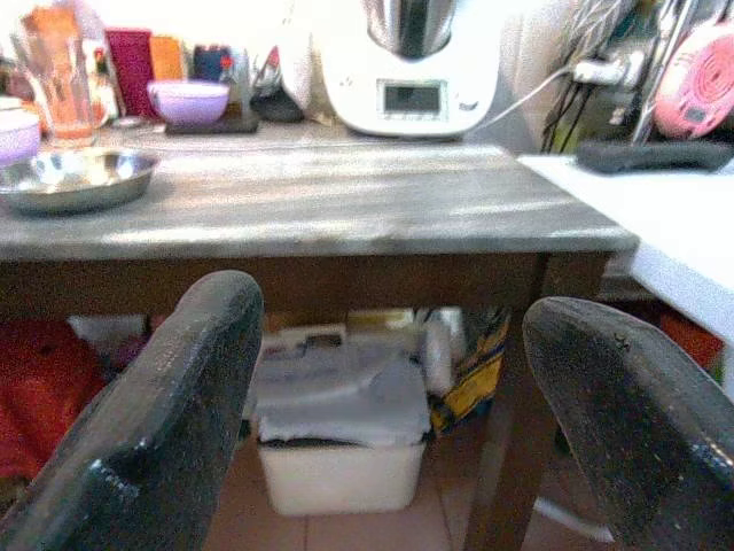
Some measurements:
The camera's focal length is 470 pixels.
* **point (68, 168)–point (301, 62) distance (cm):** 53
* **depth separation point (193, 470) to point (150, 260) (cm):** 32
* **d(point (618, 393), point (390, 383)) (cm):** 85
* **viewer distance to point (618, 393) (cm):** 7
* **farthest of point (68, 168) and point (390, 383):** point (390, 383)
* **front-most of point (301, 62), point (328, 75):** point (328, 75)
